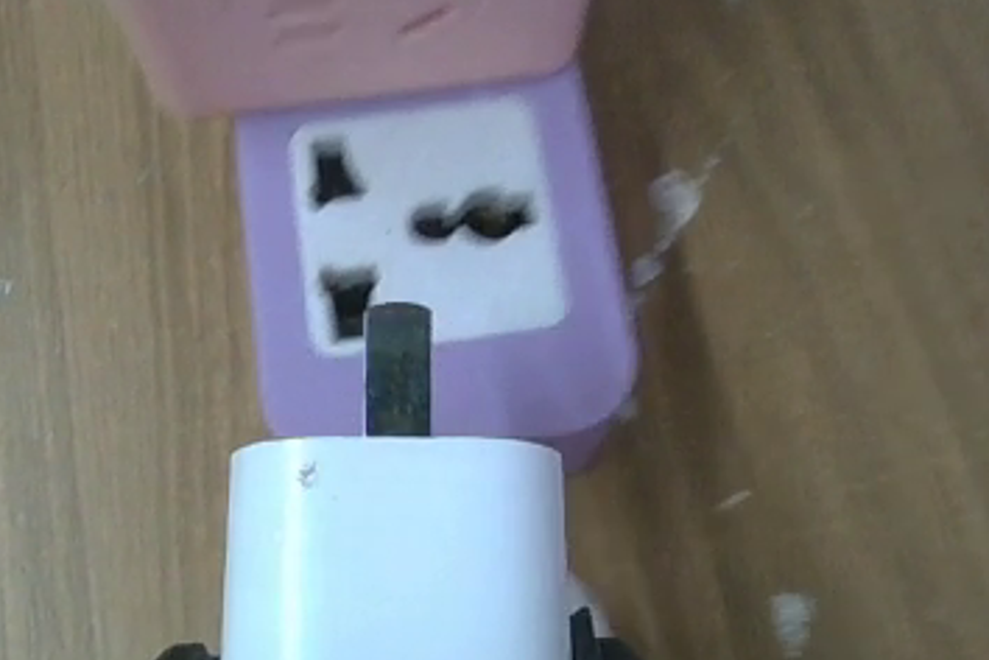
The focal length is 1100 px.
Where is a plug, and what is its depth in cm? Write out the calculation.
Position in the image: (456, 205)
Endpoints: (255, 315), (619, 261)
Apparent size = √((619 - 255)² + (315 - 261)²) = 368 px
True size ≈ 4.9 cm
Depth = focal length × true size / apparent size = 1100 × 4.9 / 368 = 14.6 cm
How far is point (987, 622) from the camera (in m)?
0.157
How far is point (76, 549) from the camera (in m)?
0.166
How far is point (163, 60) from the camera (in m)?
0.137
